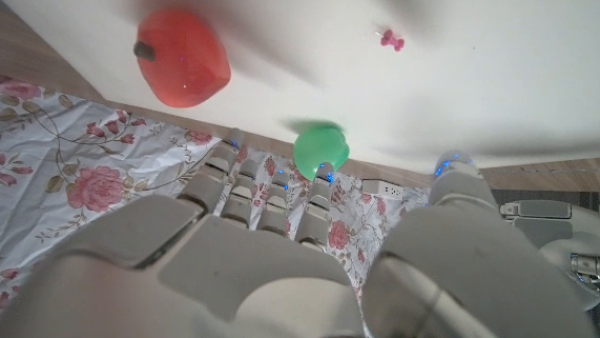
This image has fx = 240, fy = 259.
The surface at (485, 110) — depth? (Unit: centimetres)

23.1 cm

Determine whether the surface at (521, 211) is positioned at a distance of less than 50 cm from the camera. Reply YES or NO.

YES

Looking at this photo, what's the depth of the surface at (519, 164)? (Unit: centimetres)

37.7 cm

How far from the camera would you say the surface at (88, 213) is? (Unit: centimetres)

41.0 cm

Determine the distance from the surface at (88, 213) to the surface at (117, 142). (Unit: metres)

0.128 m

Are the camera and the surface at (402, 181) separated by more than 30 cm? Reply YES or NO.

YES

